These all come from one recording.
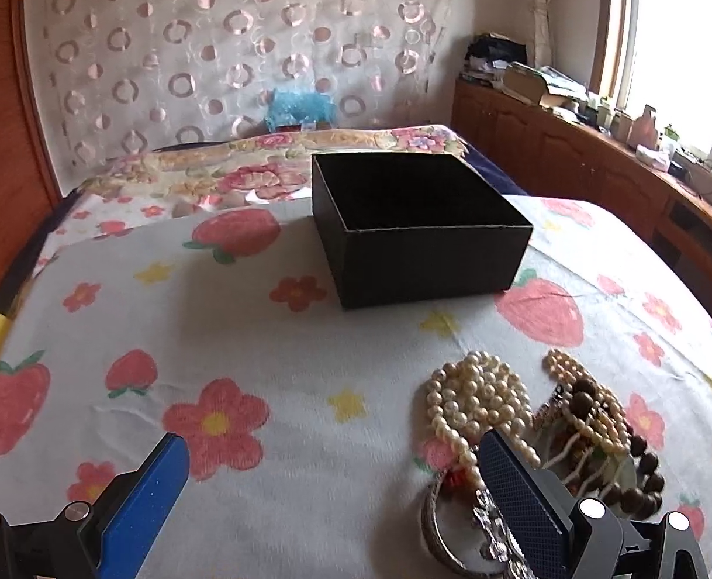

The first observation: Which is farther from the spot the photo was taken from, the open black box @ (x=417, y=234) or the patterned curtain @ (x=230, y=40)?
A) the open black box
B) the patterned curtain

B)

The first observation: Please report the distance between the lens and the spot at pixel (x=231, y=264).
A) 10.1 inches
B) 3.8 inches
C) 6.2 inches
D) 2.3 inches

A)

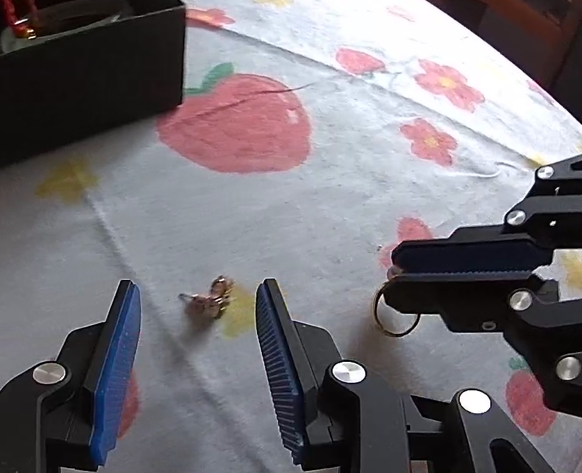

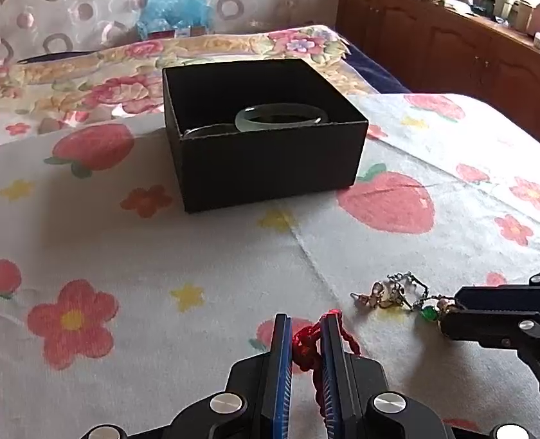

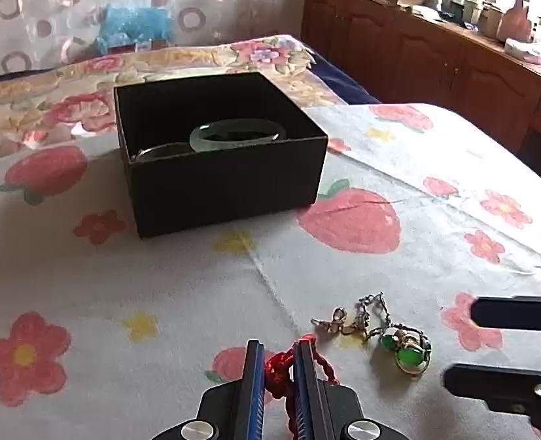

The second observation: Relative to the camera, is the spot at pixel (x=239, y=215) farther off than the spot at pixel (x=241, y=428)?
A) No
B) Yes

B)

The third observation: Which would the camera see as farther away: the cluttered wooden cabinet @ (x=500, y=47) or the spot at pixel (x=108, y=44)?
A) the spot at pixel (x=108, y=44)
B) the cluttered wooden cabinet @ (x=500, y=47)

A)

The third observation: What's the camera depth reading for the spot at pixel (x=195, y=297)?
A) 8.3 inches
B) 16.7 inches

A)

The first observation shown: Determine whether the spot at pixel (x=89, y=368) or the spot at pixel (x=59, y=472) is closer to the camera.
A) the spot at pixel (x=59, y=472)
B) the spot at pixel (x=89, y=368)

A)

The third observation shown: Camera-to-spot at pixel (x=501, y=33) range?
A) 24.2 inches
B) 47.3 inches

B)

